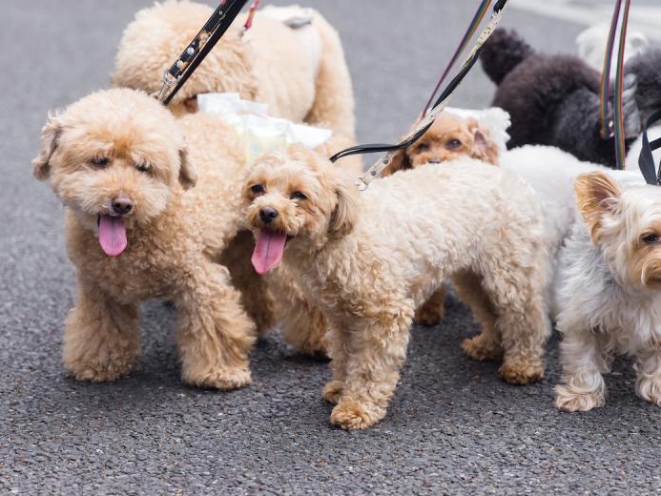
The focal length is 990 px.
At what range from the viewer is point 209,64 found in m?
3.88

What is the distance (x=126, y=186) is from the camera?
3.08m

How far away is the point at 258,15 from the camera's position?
4.57 metres

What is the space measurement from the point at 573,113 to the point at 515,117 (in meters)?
0.26

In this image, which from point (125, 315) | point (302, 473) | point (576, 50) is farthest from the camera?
point (576, 50)

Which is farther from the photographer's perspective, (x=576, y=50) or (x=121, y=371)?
(x=576, y=50)

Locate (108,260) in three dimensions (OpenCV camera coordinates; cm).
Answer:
(-74, 4, 330)

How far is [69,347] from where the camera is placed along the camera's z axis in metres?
3.58

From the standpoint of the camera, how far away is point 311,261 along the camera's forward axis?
3.07 m

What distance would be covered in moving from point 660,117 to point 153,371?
7.18ft

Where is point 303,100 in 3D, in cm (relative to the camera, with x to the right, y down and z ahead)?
(-12, -67, 453)

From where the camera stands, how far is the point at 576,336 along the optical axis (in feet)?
11.0

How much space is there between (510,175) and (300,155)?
0.92 m

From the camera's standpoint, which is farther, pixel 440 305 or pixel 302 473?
pixel 440 305

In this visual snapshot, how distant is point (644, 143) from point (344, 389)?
4.33 feet

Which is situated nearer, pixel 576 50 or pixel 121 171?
pixel 121 171

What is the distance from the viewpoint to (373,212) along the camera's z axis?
3168 millimetres

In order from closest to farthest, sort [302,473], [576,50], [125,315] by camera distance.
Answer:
1. [302,473]
2. [125,315]
3. [576,50]

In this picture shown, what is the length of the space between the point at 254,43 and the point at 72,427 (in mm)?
1802

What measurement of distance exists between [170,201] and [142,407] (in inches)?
28.6

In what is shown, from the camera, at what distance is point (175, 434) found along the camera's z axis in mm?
3242

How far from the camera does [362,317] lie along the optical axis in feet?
10.4

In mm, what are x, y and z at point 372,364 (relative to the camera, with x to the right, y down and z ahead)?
(135, 378, 3206)
